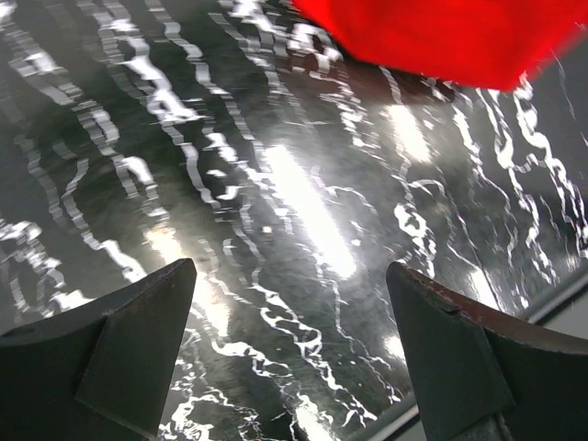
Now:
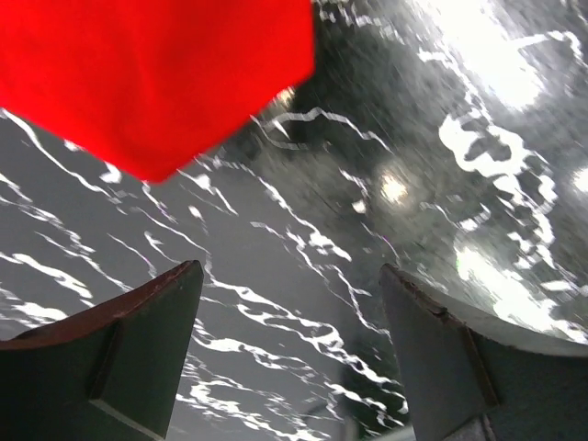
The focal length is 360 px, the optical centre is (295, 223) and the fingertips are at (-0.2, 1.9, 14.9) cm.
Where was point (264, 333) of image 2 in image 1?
[269, 336]
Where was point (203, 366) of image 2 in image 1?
[203, 374]
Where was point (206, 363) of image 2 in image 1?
[207, 371]
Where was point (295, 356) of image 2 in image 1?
[284, 361]
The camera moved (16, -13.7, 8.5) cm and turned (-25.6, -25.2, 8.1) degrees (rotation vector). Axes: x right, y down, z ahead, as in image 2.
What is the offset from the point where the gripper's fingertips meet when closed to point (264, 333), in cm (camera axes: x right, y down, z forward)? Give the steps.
Match in image 1: (269, 336)
Lens distortion: small
Corrected for the turn = (269, 336) rotated by (25.6, 25.2, -8.1) degrees = (439, 162)
Shift in x = 439 - 264 = 175 px
Pixels from centre = 439 - 295 = 144 px
Depth = (focal length * move right - pixels from centre * move ahead) / shift = (360 * 16 - 144 * 8.5) / 175 = (5760 - 1224) / 175 = 4536 / 175 = 25.9 cm
Right of the camera = (x - centre x) * depth / focal length = (264 - 295) * 25.9 / 360 = -2.2 cm
Down from the camera = (y - centre y) * depth / focal length = (333 - 223) * 25.9 / 360 = 7.9 cm
Offset = (right, down, depth) - fingertips = (-2.2, 7.9, 25.9) - (-0.2, 1.9, 14.9) = (-2.0, 6.0, 11.0) cm
Would the fingertips close on that exact spot? no
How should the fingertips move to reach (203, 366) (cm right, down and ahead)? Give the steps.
Match in image 1: (203, 374)
Lens distortion: small
Corrected for the turn = (203, 374) rotated by (25.6, 25.2, -8.1) degrees = (376, 202)
Shift in x = 376 - 203 = 173 px
Pixels from centre = 376 - 295 = 81 px
Depth = (focal length * move right - pixels from centre * move ahead) / shift = (360 * 16 - 81 * 8.5) / 173 = (5760 - 688.5) / 173 = 5071.5 / 173 = 29.3 cm
Right of the camera = (x - centre x) * depth / focal length = (203 - 295) * 29.3 / 360 = -7.5 cm
Down from the camera = (y - centre y) * depth / focal length = (366 - 223) * 29.3 / 360 = 11.6 cm
Offset = (right, down, depth) - fingertips = (-7.5, 11.6, 29.3) - (-0.2, 1.9, 14.9) = (-7.3, 9.7, 14.4) cm
Would the fingertips close on that exact spot? no
